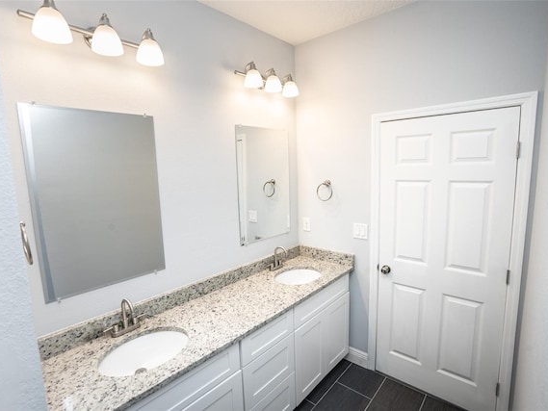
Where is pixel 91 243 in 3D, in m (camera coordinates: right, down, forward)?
(-0.91, 0.19, 1.41)

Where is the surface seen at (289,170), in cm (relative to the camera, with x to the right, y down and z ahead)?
(14, -31, 255)

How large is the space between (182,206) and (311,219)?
48.8 inches

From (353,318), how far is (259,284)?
956mm

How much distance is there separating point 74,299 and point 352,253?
75.0 inches

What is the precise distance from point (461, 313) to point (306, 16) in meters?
2.31

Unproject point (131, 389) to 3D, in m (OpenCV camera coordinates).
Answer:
(-0.55, 0.71, 1.10)

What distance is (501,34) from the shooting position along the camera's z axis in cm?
163

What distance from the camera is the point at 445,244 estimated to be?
6.31 feet

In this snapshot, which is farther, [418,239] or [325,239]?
[325,239]

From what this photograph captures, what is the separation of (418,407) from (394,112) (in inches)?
81.8

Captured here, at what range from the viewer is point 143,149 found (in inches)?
62.2

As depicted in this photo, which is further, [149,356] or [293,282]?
[293,282]

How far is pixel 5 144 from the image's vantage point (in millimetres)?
506

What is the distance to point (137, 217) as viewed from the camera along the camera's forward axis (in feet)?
5.16

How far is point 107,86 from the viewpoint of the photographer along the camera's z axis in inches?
56.5

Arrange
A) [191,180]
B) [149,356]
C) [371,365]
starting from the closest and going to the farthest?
[149,356], [191,180], [371,365]

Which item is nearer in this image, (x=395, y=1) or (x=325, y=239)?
(x=395, y=1)

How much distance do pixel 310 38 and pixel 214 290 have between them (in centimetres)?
214

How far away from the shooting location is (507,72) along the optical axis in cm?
164

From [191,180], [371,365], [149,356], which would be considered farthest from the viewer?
[371,365]

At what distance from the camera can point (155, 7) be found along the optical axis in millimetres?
1580

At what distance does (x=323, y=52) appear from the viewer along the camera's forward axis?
233 centimetres
